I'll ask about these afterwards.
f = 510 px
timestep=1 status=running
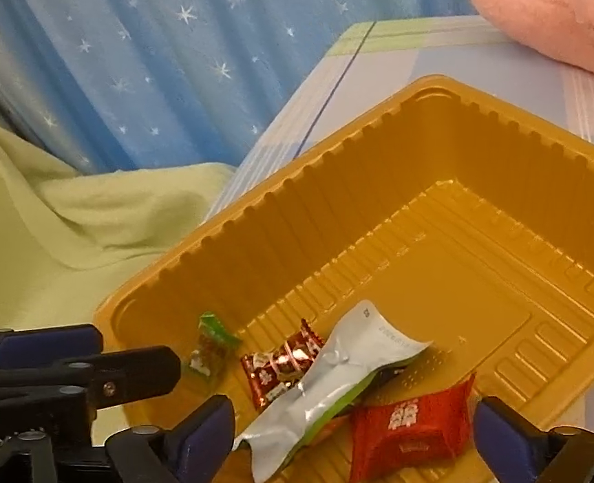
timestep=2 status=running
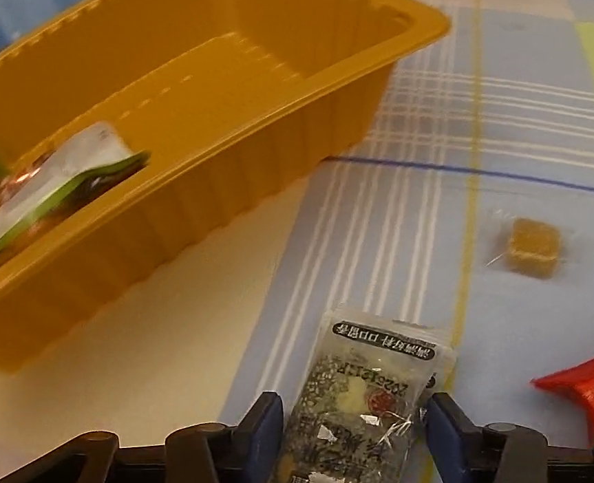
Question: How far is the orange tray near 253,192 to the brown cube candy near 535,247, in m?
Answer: 0.119 m

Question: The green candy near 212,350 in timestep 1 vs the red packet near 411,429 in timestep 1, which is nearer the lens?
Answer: the red packet

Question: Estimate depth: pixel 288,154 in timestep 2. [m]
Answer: 0.214 m

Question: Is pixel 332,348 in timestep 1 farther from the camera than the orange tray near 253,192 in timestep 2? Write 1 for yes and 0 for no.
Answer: 1

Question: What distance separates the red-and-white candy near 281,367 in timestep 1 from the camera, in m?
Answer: 0.272 m

